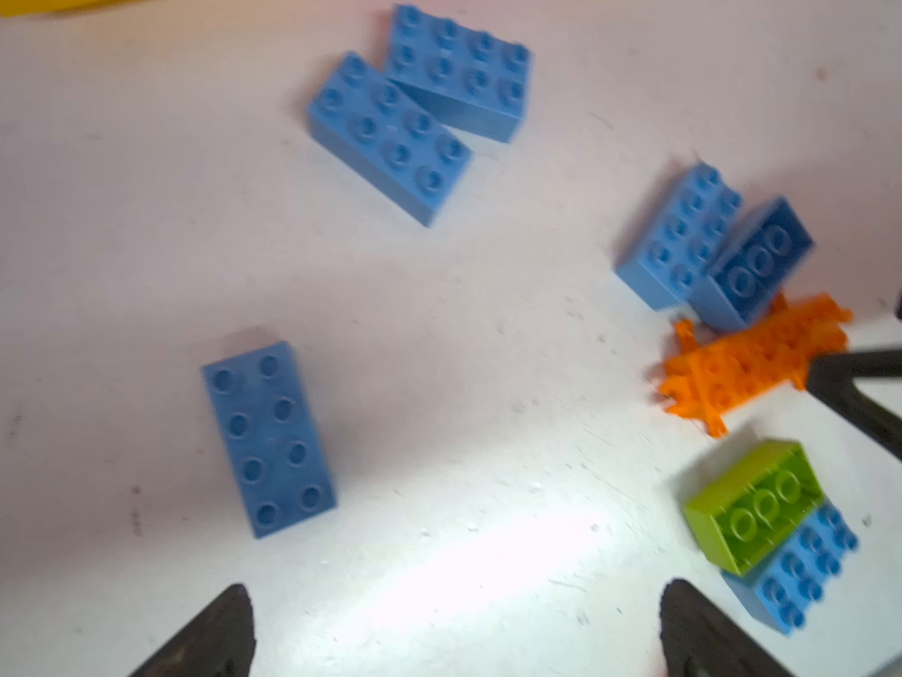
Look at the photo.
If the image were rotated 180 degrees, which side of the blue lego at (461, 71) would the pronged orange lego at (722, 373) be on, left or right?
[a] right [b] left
[b]
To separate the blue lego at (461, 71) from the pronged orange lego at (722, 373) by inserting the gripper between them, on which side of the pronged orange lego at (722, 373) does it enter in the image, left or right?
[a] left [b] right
[a]
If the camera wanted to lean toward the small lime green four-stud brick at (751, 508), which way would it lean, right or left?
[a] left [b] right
[b]
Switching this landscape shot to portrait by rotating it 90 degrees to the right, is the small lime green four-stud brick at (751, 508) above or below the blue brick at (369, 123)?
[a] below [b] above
[a]
